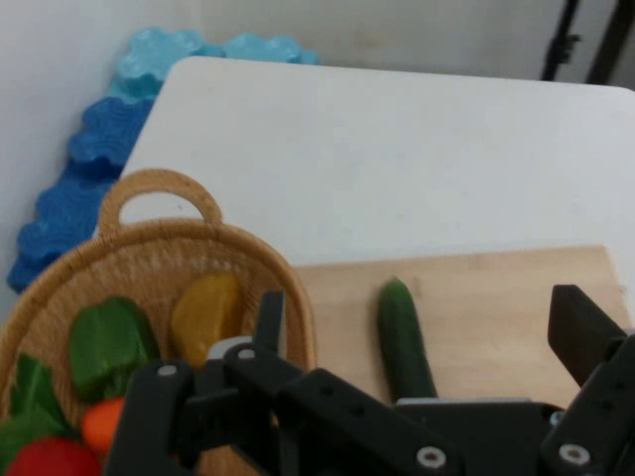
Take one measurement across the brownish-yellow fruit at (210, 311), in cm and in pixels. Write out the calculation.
Physical size ≈ 8.2 cm
Edges: (171, 344), (244, 285)
Size in pixels = √((244 - 171)² + (344 - 285)²) = 94 px
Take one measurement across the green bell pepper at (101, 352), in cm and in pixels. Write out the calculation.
Physical size ≈ 7.2 cm
Edges: (71, 367), (152, 330)
Size in pixels = √((152 - 71)² + (367 - 330)²) = 89 px
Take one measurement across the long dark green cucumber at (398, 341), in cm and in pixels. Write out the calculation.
Physical size ≈ 3.8 cm
Edges: (379, 346), (421, 336)
Size in pixels = √((421 - 379)² + (346 - 336)²) = 43 px
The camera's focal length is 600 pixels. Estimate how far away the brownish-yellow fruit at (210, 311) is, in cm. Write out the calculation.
Distance = focal length · physical size / size in pixels = 600 · 8.2 / 94 = 52.3 cm
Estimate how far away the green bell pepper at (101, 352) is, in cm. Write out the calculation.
Distance = focal length · physical size / size in pixels = 600 · 7.2 / 89 = 48.5 cm
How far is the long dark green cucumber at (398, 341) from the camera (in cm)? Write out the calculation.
Distance = focal length · physical size / size in pixels = 600 · 3.8 / 43 = 53.0 cm
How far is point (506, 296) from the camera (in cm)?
57.0
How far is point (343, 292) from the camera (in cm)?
58.2
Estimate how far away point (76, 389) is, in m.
0.481
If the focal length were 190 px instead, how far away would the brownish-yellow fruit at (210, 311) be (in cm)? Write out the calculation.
Distance = focal length · physical size / size in pixels = 190 · 8.2 / 94 = 16.6 cm
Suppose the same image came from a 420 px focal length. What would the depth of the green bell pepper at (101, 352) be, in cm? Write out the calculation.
Distance = focal length · physical size / size in pixels = 420 · 7.2 / 89 = 34.0 cm
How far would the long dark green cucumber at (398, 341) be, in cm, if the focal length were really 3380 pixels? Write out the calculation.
Distance = focal length · physical size / size in pixels = 3380 · 3.8 / 43 = 298.7 cm
